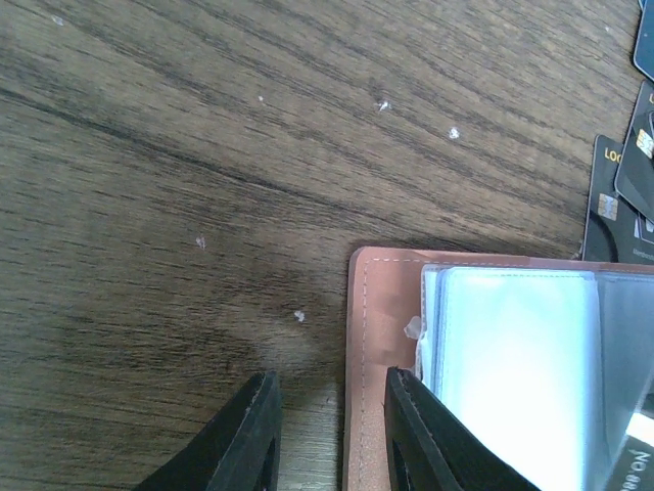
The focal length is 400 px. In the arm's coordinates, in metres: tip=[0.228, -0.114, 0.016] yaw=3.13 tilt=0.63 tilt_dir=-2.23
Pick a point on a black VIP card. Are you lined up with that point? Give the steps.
Black VIP card: pixel (618, 235)
Spot straight below the gripper: (319, 385)
Offset right in the picture ≈ 0.123 m
Offset up in the picture ≈ 0.041 m
Picture right, in the arm's axes = (cos(yaw), sin(yaw)) = (cos(3.13), sin(3.13)) = (-1.000, 0.012)
Picture up, in the arm's axes = (-sin(yaw), cos(yaw)) = (-0.012, -1.000)
Move = offset right · picture right + offset up · picture up = 0.123 · (-1.000, 0.012) + 0.041 · (-0.012, -1.000) = (-0.123, -0.040) m
Target = tip + move = (0.228, -0.114) + (-0.123, -0.040) = (0.105, -0.154) m
Distance to move = √((-0.123)² + (-0.040)²) = 0.129 m
Lined up (within 0.02 m)? 0.129 ≥ 0.02, so no
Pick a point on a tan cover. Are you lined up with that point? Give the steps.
Tan cover: pixel (384, 275)
Spot straight below the gripper: (319, 385)
Offset right in the picture ≈ 0.017 m
Offset up in the picture ≈ 0.028 m
Picture right, in the arm's axes = (cos(yaw), sin(yaw)) = (cos(3.13), sin(3.13)) = (-1.000, 0.012)
Picture up, in the arm's axes = (-sin(yaw), cos(yaw)) = (-0.012, -1.000)
Move = offset right · picture right + offset up · picture up = 0.017 · (-1.000, 0.012) + 0.028 · (-0.012, -1.000) = (-0.017, -0.028) m
Target = tip + move = (0.228, -0.114) + (-0.017, -0.028) = (0.211, -0.142) m
Distance to move = √((-0.017)² + (-0.028)²) = 0.033 m
Lined up (within 0.02 m)? 0.033 ≥ 0.02, so no
